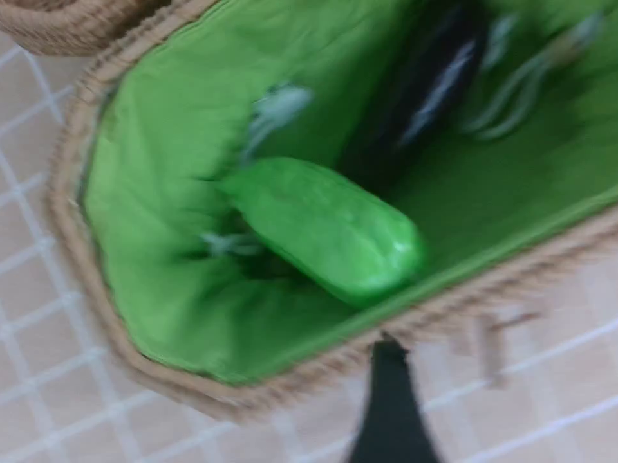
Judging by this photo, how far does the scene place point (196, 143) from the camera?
0.278 meters

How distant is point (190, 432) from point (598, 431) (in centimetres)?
23.3

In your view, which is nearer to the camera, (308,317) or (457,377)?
(308,317)

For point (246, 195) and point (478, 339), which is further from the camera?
point (478, 339)

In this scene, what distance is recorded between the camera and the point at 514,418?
32.6cm

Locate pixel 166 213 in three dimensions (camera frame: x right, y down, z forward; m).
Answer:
(-0.066, -0.008, 0.269)

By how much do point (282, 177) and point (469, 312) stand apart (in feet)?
0.329

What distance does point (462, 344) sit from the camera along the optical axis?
330 millimetres

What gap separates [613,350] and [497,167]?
5.25 inches

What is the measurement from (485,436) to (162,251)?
207mm

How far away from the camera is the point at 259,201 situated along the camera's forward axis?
0.860 ft

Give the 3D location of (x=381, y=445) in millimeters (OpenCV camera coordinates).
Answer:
(10, 30, 82)

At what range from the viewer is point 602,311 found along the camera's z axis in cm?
31.9

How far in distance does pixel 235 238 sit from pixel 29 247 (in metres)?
0.164

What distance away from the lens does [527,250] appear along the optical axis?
211 millimetres

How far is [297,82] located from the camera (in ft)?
0.975

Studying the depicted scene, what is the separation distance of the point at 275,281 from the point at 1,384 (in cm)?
21.3

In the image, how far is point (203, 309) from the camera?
0.845ft

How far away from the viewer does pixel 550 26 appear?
27.1cm

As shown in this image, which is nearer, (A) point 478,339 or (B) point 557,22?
(B) point 557,22

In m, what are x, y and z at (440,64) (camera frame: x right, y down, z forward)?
(0.063, -0.079, 0.278)
